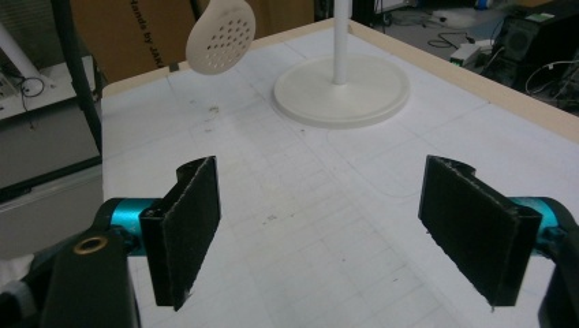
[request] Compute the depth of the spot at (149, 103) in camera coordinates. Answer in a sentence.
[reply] The range from the camera to the spot at (149, 103) is 51.2 centimeters.
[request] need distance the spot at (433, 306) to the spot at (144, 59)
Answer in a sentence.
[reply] The distance separating the spot at (433, 306) and the spot at (144, 59) is roughly 209.4 centimeters.
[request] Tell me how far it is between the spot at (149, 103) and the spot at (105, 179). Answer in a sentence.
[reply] The segment joining the spot at (149, 103) and the spot at (105, 179) has a length of 18.6 centimeters.
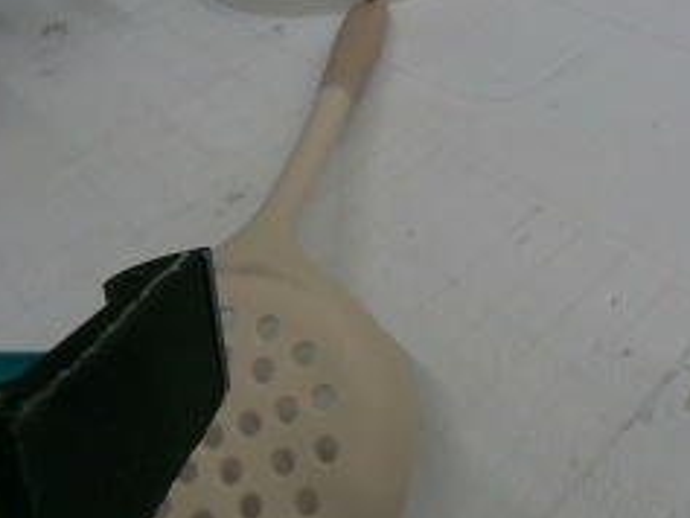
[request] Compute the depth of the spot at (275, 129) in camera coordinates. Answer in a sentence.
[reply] The range from the camera to the spot at (275, 129) is 31.0 centimeters.
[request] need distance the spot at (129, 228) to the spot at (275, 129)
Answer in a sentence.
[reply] The distance separating the spot at (129, 228) and the spot at (275, 129) is roughly 7.9 centimeters.
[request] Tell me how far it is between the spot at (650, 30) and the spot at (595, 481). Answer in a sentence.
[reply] The segment joining the spot at (650, 30) and the spot at (595, 481) has a length of 23.8 centimeters.
